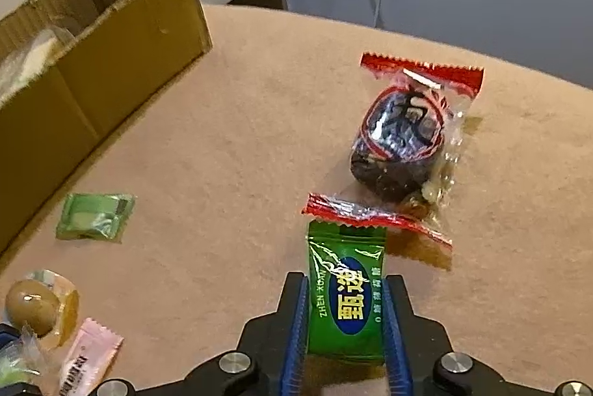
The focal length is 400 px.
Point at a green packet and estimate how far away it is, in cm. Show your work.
Pixel: (345, 256)
Opposite edges: (344, 358), (347, 225)
Apparent span = √((347 − 344)² + (358 − 225)²) = 133 px
True span ≈ 4.1 cm
Depth = focal length × true span ÷ apparent span = 400 × 4.1 ÷ 133 = 12.3 cm
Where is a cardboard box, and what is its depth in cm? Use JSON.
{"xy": [136, 6], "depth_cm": 17.6}
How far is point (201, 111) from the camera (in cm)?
20.2
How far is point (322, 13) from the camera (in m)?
0.72
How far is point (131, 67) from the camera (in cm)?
19.1
